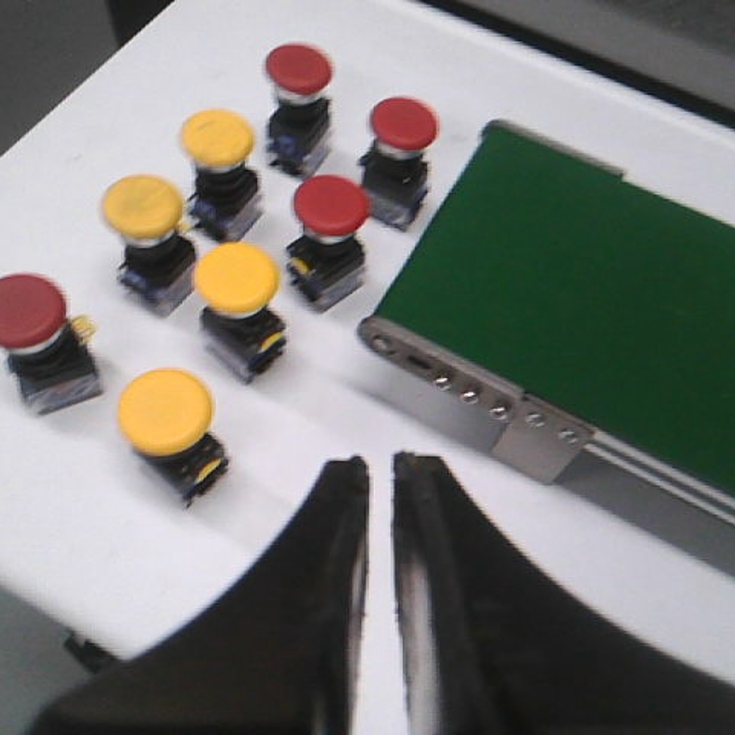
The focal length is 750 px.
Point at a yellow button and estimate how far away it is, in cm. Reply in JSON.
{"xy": [166, 412], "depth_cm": 30.5}
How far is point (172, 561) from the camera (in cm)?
34.9
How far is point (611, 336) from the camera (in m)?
0.356
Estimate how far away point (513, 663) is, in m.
0.059
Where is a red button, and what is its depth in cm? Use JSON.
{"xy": [19, 313], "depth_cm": 32.1}
